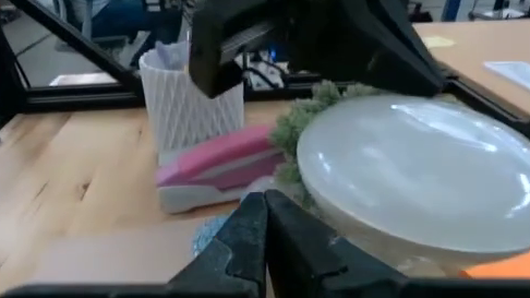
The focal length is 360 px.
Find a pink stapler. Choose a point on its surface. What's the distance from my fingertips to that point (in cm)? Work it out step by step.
Where the fingertips would meet: pixel (266, 209), depth ≈ 10.9 cm
Pink stapler: pixel (215, 164), depth ≈ 34.0 cm
Forward = object depth − fingertip depth = 34.0 − 10.9 = 23.1 cm
Right of the fingertips ≈ -2.6 cm
Down from the fingertips ≈ -0.4 cm
Distance = √(forward² + right² + down²) = √(23.1² + (-2.6)² + (-0.4)²) = 23.2 cm
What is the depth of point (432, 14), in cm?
284.3
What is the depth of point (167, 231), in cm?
33.7
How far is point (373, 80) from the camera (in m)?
0.198
